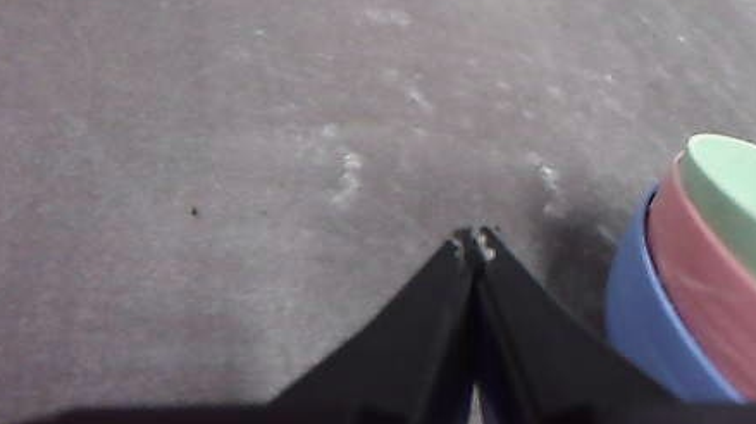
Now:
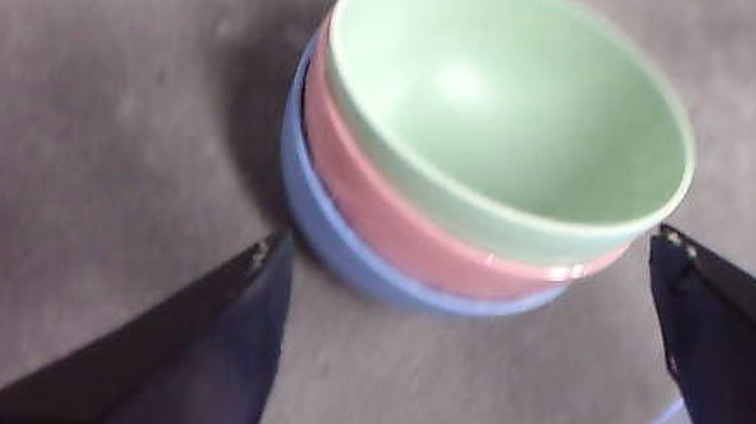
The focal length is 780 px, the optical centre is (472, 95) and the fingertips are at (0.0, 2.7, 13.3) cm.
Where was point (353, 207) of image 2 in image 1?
[700, 299]
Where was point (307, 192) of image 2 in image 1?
[650, 305]
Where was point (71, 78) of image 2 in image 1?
[435, 207]
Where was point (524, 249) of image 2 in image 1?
out of view
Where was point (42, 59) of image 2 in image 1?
[416, 188]
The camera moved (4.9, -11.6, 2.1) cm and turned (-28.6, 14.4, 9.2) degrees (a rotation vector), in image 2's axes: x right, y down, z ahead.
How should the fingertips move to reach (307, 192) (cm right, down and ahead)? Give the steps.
In image 1: (650, 305)
Lens distortion: small
Corrected for the turn = (650, 305) rotated by (28.6, -14.4, -9.2) degrees = (446, -108)
Parallax in y = -108 − 192 = -300 px
Pixels from centre = -108 − 95 = -203 px
Depth = (focal length × move down − pixels from centre × move ahead) / parallax = (780 × (-11.6) − (-203) × 2.1) / (-300) = (-9048 − (-426.3)) / (-300) = -8621.7 / (-300) = 28.7 cm
Right of the camera = (x − centre x) × depth / focal length = (307 − 472) × 28.7 / 780 = -6.1 cm
Down from the camera = (y − centre y) × depth / focal length = (192 − 95) × 28.7 / 780 = 3.6 cm
Offset = (right, down, depth) − fingertips = (-6.1, 3.6, 28.7) − (0.0, 2.7, 13.3) = (-6.1, 0.9, 15.4) cm
Is that point where the fingertips would close? no
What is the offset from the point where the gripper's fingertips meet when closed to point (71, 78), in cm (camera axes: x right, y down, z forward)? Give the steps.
In image 1: (435, 207)
Lens distortion: small
Corrected for the turn = (435, 207) rotated by (28.6, -14.4, -9.2) degrees = (207, -177)
Parallax in y = -177 − 78 = -255 px
Pixels from centre = -177 − 95 = -272 px
Depth = (focal length × move down − pixels from centre × move ahead) / parallax = (780 × (-11.6) − (-272) × 2.1) / (-255) = (-9048 − (-571.2)) / (-255) = -8476.8 / (-255) = 33.2 cm
Right of the camera = (x − centre x) × depth / focal length = (71 − 472) × 33.2 / 780 = -17.1 cm
Down from the camera = (y − centre y) × depth / focal length = (78 − 95) × 33.2 / 780 = -0.7 cm
Offset = (right, down, depth) − fingertips = (-17.1, -0.7, 33.2) − (0.0, 2.7, 13.3) = (-17.1, -3.4, 19.9) cm
Is that point where the fingertips would close? no
